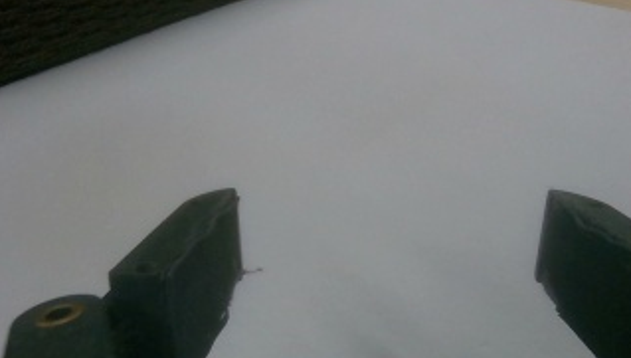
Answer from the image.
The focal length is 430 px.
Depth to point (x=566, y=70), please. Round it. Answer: Close to 28 centimeters.
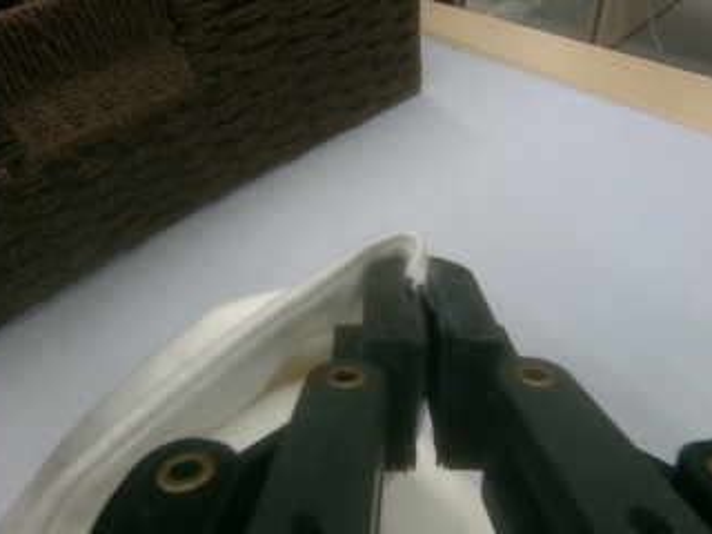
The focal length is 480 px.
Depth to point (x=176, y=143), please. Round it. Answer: Close to 25 centimeters.
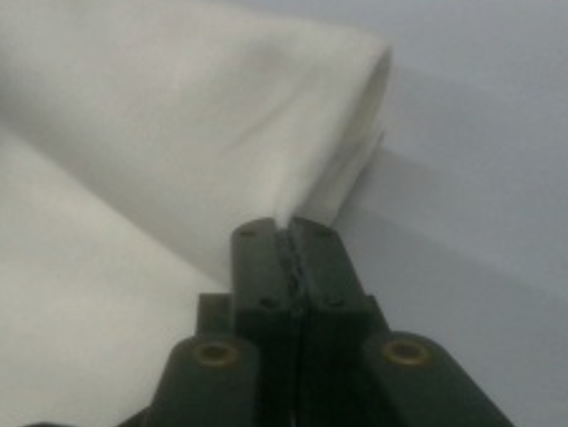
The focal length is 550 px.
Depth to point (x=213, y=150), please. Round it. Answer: Close to 9 centimeters.
